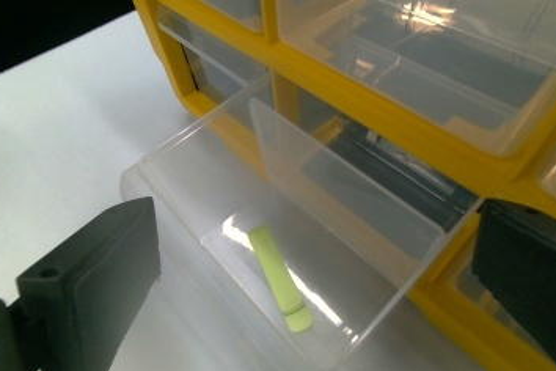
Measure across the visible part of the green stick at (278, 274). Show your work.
Real span ≈ 6.4 cm
Edge pixels: (256, 226), (304, 331)
Span in the image = sqrt((304 - 256)^2 + (331 - 226)^2) = 115 px
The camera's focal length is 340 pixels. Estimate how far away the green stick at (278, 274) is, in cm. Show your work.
Distance = focal length * real span / span in the image = 340 * 6.4 / 115 = 18.9 cm
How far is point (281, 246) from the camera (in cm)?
23.2
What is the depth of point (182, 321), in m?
0.21
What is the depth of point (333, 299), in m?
0.21
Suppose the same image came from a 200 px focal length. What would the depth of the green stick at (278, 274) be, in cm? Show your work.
Distance = focal length * real span / span in the image = 200 * 6.4 / 115 = 11.1 cm
